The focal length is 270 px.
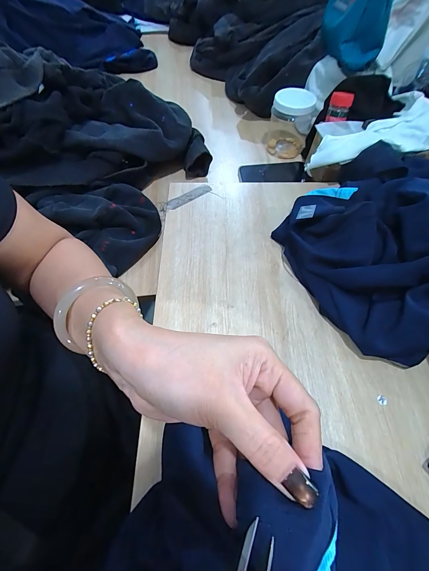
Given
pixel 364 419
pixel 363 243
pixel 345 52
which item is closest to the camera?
pixel 364 419

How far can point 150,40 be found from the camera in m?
0.920

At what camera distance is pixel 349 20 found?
0.515 meters

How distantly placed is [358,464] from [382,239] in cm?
29.8

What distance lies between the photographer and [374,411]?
0.342 metres

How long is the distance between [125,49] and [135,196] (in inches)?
26.10

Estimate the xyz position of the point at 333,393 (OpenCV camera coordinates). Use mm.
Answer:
(153, 136, 353)

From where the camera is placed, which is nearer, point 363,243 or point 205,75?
point 363,243

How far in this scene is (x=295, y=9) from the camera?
2.487 feet

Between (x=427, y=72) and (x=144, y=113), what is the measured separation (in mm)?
597

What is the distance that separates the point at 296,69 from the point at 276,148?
206 mm

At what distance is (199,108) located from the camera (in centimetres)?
74.7

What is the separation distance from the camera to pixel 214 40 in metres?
0.780

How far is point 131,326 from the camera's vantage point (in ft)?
0.572

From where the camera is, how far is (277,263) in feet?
1.461

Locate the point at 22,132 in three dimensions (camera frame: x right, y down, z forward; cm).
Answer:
(-30.9, -24.9, 41.7)

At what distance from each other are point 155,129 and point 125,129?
0.192ft

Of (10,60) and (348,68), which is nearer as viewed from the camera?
(10,60)

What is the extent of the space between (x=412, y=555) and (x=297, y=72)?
88.8cm

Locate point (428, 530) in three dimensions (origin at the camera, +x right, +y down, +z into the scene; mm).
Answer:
(217, 247, 287)

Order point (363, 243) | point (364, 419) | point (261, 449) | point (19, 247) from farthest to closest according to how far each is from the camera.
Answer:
1. point (363, 243)
2. point (364, 419)
3. point (19, 247)
4. point (261, 449)

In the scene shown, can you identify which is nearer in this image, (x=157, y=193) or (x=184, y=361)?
(x=184, y=361)

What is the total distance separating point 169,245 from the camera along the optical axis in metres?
0.464
